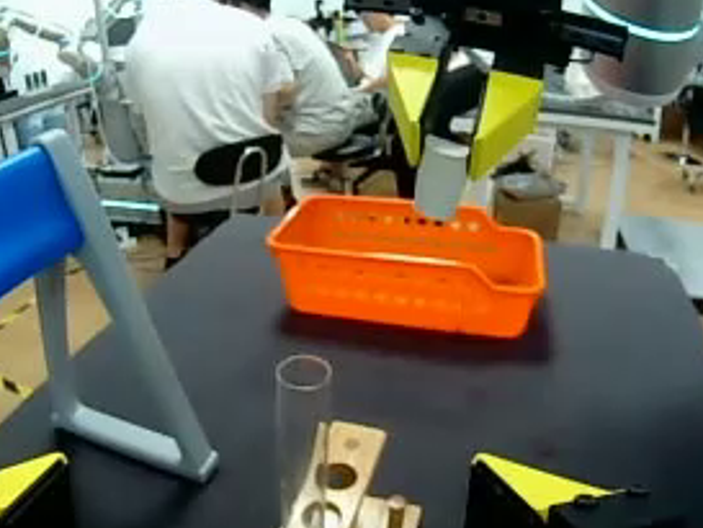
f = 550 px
Point column 148, row 279 is farther from the camera than point column 372, row 408 by one hundred eighty-five centimetres.
From the lens, point column 601, row 428 is about forty-three centimetres away.
Point column 451, row 171 lies at roughly eighteen centimetres from the camera.
